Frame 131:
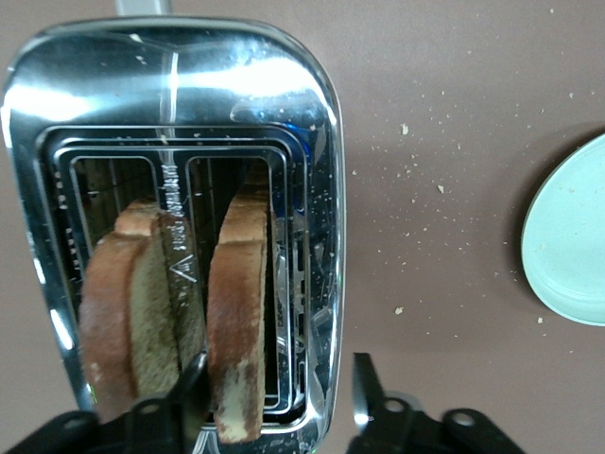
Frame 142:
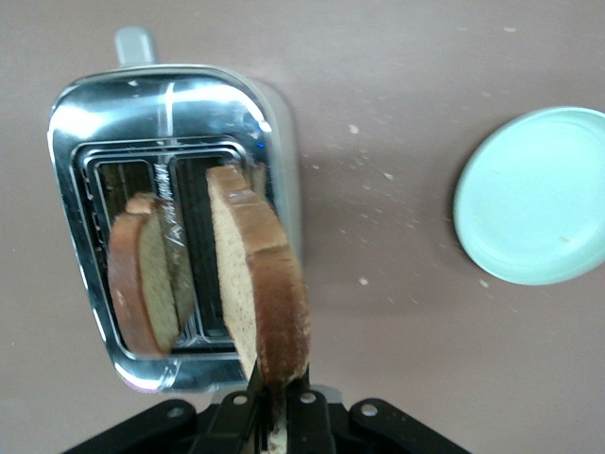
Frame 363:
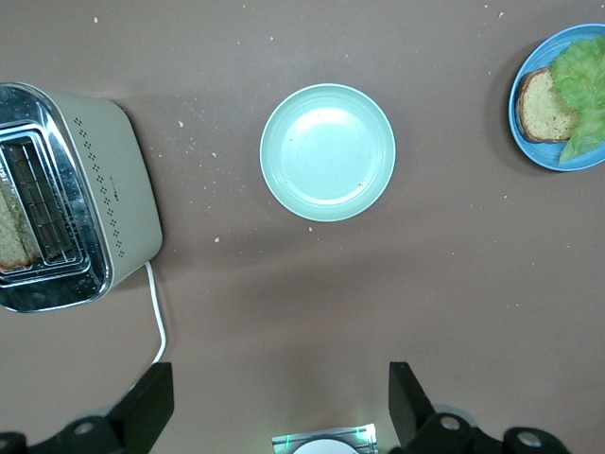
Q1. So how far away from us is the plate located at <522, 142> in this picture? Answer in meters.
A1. 0.547m

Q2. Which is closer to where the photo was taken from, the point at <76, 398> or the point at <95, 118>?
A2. the point at <95, 118>

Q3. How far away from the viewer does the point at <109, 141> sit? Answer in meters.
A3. 0.461m

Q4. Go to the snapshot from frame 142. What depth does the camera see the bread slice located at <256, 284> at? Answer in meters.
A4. 0.121m

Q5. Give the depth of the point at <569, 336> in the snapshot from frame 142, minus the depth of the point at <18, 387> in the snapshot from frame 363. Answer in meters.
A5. -0.181m

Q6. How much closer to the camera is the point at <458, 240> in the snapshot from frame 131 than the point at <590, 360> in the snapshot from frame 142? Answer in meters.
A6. 0.130m

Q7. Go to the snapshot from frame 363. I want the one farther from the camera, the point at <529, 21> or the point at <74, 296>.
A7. the point at <529, 21>

